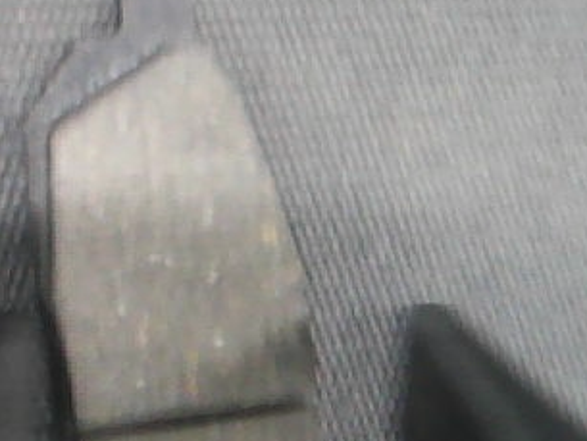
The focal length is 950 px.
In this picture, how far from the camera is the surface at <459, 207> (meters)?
The depth is 0.154 m.

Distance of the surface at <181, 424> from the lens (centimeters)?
Estimated at 13.0 cm.

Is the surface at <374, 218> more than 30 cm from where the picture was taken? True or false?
False

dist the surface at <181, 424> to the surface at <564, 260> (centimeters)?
Best guess: 7.0 cm.

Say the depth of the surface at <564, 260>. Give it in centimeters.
Roughly 16.1 cm from the viewpoint.

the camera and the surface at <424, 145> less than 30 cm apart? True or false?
True

